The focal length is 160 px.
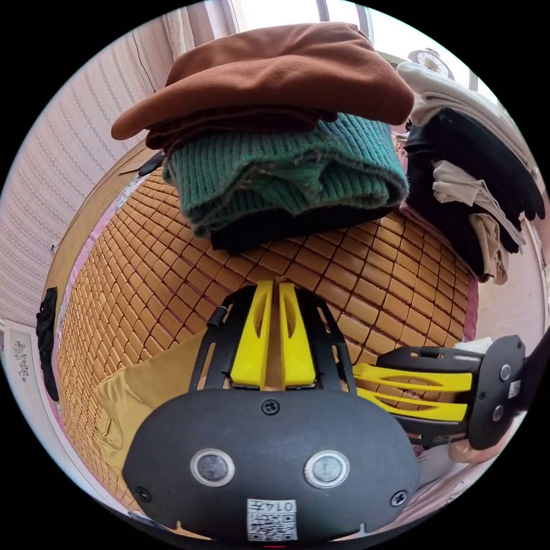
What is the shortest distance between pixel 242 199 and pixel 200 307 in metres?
0.160

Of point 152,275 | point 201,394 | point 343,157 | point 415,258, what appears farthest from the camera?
point 152,275

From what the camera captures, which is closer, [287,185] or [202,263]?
[287,185]

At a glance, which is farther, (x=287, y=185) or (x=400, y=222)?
(x=400, y=222)

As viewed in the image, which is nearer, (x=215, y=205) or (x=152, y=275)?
(x=215, y=205)

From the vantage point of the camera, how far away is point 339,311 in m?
0.195

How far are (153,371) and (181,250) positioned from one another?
0.217 meters

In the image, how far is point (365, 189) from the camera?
0.368 feet

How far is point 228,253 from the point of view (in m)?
0.243

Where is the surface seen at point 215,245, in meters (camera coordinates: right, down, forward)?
(-0.091, -0.053, 0.229)

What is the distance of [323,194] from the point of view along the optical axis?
0.388 ft

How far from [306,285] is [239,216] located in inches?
4.89

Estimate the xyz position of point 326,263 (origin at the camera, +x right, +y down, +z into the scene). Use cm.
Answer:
(7.0, -2.3, 21.7)

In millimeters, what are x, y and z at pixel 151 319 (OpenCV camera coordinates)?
(-213, 67, 222)

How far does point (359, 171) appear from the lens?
10.6 cm

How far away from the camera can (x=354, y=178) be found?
0.363 ft

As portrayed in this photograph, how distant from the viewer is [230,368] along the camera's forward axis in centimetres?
6.4

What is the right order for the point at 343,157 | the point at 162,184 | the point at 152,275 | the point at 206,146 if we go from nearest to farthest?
the point at 343,157 < the point at 206,146 < the point at 152,275 < the point at 162,184

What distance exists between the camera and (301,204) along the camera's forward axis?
0.470 feet

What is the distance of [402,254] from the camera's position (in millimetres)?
209

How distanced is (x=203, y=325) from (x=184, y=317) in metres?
0.038

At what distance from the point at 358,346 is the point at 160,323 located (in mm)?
297

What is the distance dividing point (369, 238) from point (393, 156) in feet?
0.442
